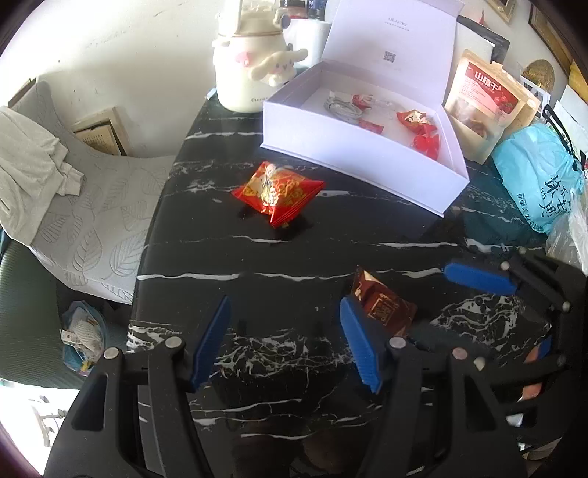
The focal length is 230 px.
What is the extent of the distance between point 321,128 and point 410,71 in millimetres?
257

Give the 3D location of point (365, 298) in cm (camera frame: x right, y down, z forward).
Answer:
(5.6, 4.4, 14.9)

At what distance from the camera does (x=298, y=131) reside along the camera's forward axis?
0.685ft

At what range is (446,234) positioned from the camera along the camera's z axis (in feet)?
0.656

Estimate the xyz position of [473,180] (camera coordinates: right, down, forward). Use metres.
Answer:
(0.294, -0.087, 0.257)

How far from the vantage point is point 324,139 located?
205mm

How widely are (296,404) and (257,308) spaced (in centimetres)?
7.6

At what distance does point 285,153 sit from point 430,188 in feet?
0.525

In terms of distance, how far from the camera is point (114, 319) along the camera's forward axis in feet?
2.389

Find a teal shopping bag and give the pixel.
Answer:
(536,176)

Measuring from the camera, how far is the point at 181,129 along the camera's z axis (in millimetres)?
638

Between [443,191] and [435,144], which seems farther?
[435,144]

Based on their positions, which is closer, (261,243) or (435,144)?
(261,243)

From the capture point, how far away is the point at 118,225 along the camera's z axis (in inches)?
19.41

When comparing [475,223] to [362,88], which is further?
[362,88]

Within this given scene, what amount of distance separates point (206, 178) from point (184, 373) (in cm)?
19.3

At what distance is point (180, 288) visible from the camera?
0.159 m

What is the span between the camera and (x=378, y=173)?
209 mm
